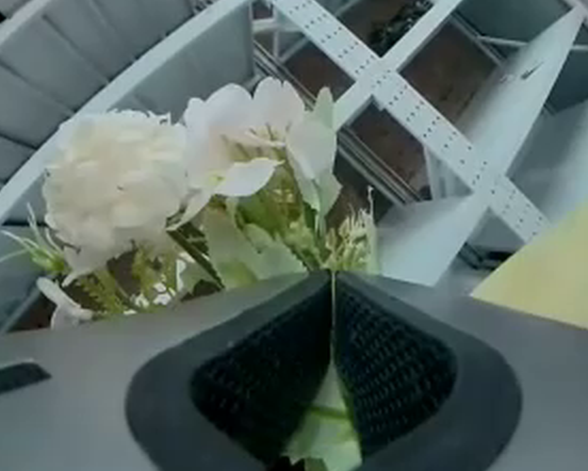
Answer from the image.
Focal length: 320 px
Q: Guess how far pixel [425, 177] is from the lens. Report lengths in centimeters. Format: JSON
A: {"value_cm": 128.4}
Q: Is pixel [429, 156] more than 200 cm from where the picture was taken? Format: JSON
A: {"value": false}
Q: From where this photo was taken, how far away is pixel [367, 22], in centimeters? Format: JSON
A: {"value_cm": 130.9}
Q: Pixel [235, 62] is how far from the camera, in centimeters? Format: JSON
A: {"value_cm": 100.5}
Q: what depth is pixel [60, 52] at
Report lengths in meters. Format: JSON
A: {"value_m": 0.864}
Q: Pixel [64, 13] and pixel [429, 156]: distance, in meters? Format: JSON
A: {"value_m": 1.177}
